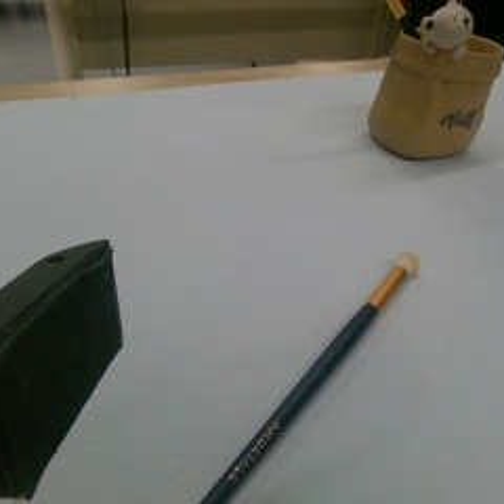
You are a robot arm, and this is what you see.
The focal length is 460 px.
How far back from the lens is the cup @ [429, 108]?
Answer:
around 31.1 cm
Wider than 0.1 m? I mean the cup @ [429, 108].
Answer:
nope
